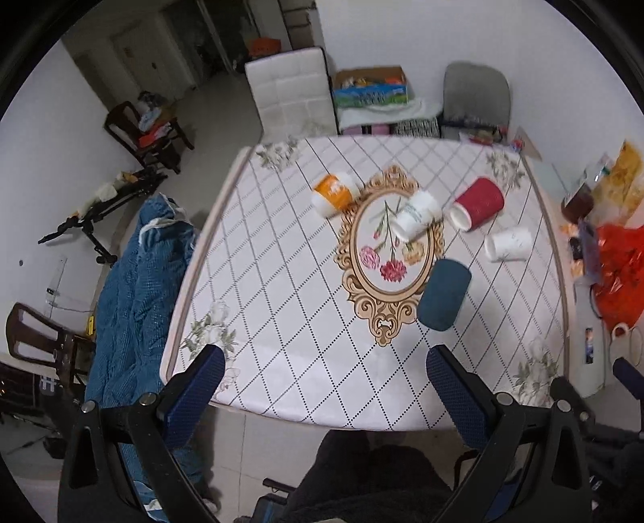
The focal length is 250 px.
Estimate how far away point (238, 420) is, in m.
0.995
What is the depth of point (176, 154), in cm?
186.2
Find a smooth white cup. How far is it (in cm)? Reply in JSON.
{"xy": [421, 209], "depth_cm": 40.6}
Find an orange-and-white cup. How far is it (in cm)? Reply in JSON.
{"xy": [336, 189], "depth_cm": 44.7}
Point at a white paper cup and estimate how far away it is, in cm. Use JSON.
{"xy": [510, 244], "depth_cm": 35.5}
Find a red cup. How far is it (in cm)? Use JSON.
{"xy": [481, 200], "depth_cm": 38.9}
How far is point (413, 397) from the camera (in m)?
0.342
